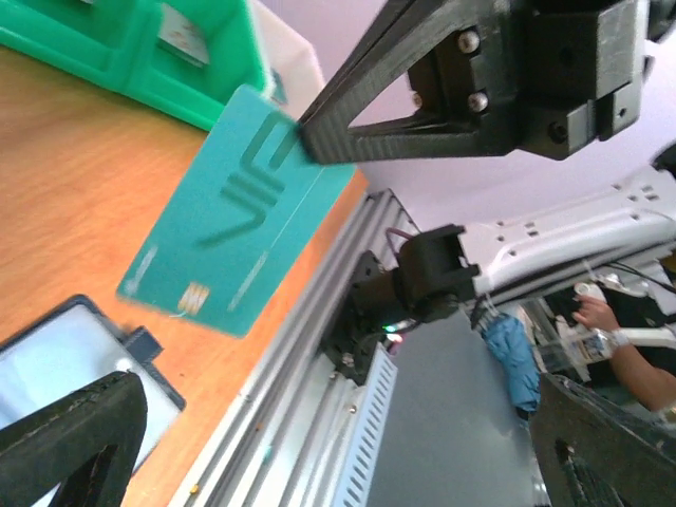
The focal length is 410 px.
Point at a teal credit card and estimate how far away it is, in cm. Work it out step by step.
Pixel: (251, 200)
Opposite edges: (174, 314), (296, 131)
Span in the image = sqrt((296 - 174)**2 + (314 - 131)**2) = 220 px
Real span ~ 8.1 cm
Distance from the camera = focal length * real span / span in the image = 410 * 8.1 / 220 = 15.1 cm
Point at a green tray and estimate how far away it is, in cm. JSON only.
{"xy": [86, 39], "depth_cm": 29.6}
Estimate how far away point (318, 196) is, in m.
0.157
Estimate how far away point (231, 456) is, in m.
0.305
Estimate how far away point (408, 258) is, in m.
0.437
